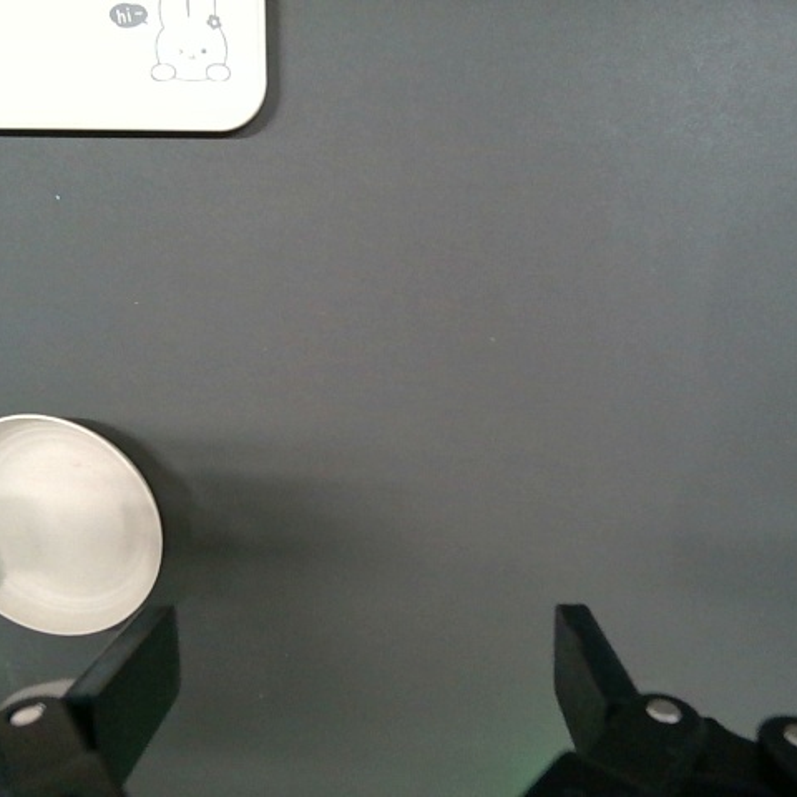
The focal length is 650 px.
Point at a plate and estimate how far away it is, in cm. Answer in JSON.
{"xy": [72, 510], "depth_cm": 55.0}
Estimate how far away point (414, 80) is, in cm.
45.0
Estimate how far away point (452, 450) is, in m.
0.513
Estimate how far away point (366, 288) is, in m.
0.488
